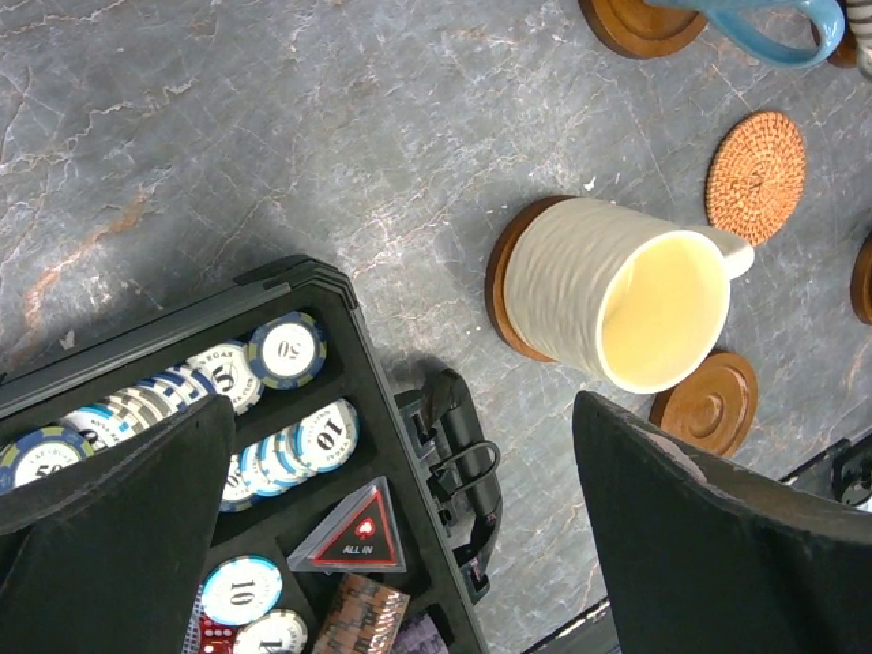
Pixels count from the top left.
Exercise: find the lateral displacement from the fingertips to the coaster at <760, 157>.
0.263 meters to the right.
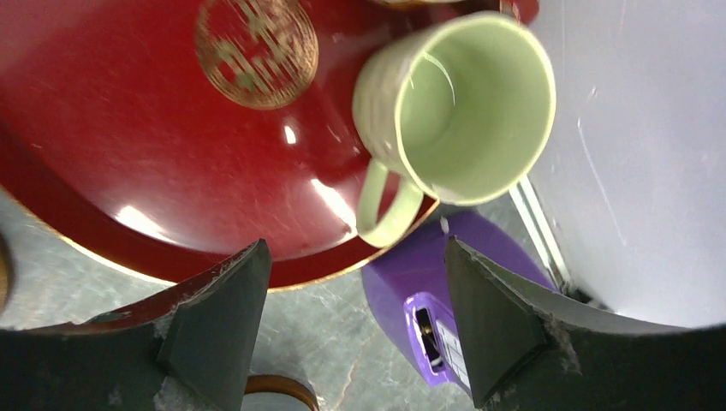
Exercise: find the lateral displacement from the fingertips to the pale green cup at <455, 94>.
0.065 meters to the right.
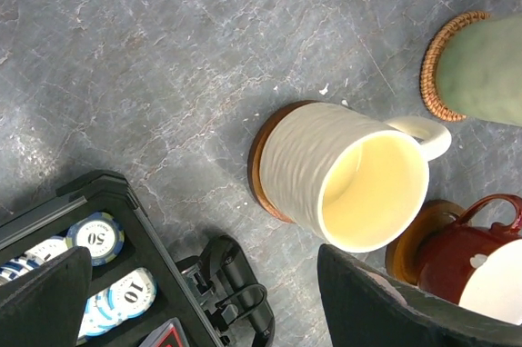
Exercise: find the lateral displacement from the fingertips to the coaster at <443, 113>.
0.232 meters to the right.
